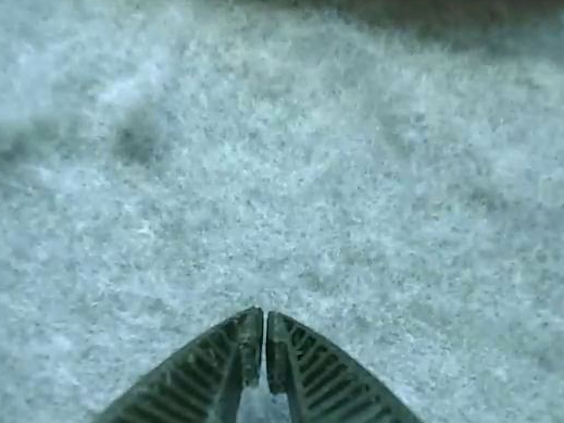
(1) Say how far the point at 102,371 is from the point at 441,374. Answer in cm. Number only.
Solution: 9.2
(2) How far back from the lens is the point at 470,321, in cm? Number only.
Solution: 13.5
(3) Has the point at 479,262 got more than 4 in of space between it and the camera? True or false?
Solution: true
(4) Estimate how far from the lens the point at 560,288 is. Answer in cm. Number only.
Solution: 13.7
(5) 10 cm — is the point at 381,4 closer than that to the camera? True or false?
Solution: false
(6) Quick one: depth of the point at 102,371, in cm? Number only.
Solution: 13.2
